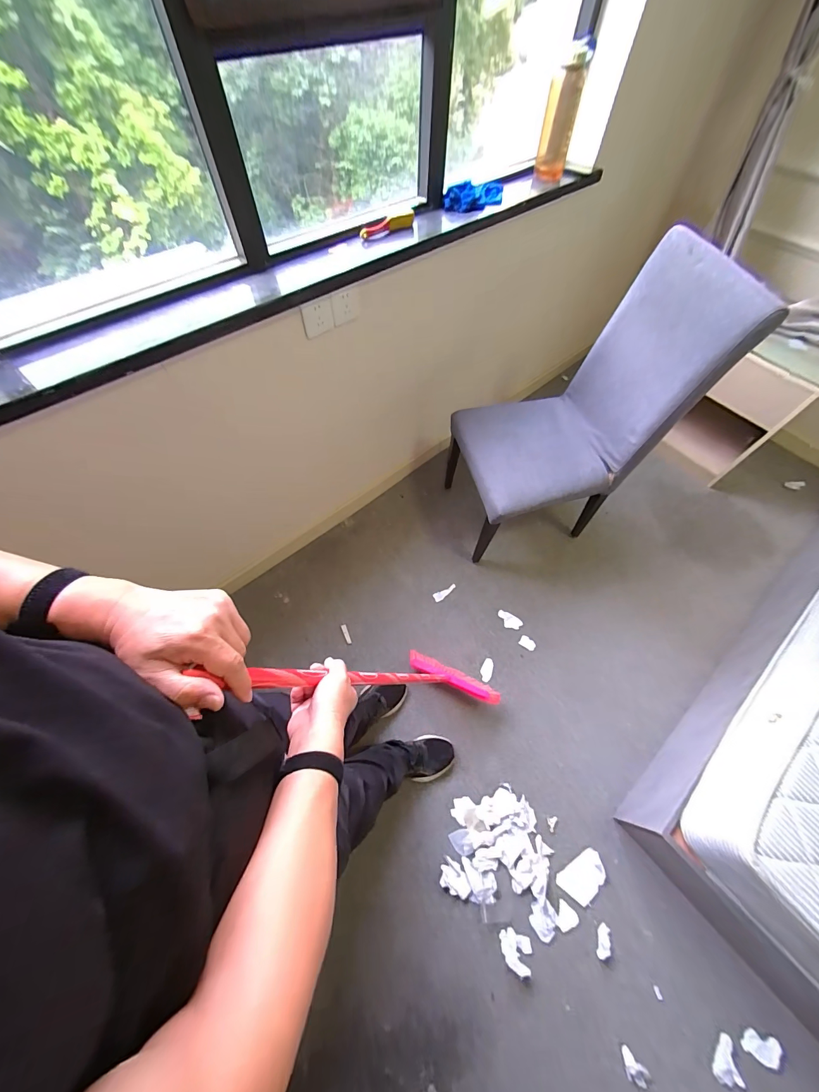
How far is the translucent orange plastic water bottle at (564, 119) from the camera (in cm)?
112.5
